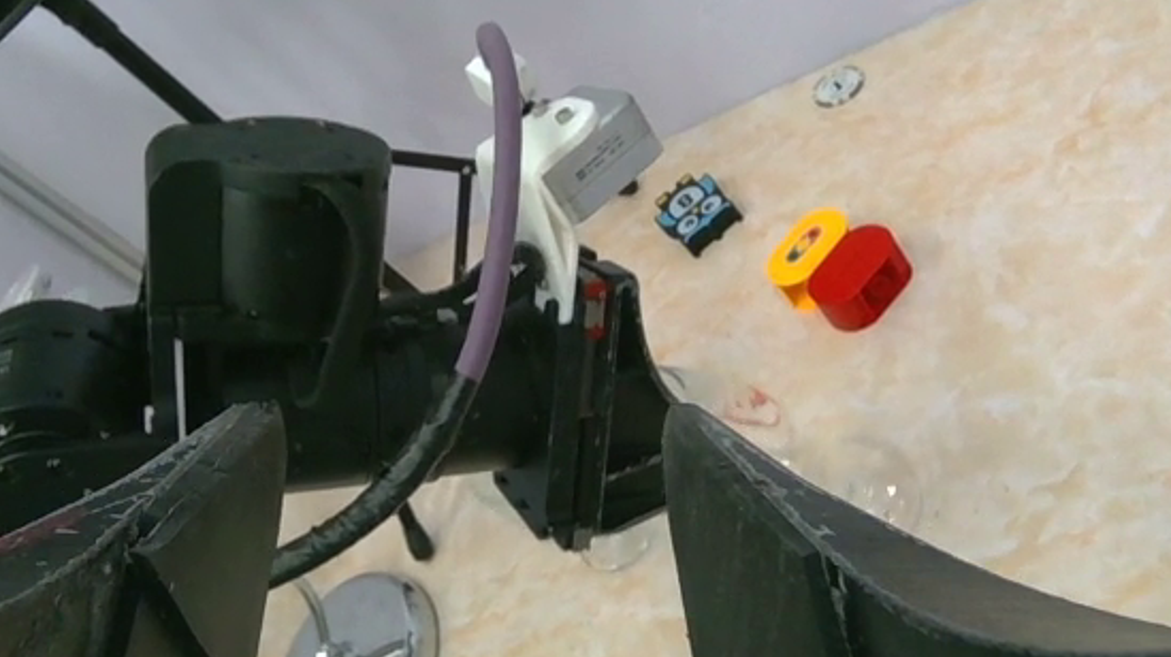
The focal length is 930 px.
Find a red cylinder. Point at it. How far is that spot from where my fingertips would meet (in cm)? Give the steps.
Where the fingertips would meet: at (466, 422), depth ≈ 14.9 cm
Red cylinder: at (864, 276), depth ≈ 55.9 cm
Ahead = object depth − fingertip depth = 55.9 − 14.9 = 41.0 cm
Right of the fingertips ≈ 23.1 cm
Down from the fingertips ≈ -3.1 cm
Distance = √(ahead² + right² + down²) = √(41.0² + 23.1² + (-3.1)²) = 47.2 cm
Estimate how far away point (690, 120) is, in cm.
80.7
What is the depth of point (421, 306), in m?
0.31
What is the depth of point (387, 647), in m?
0.65
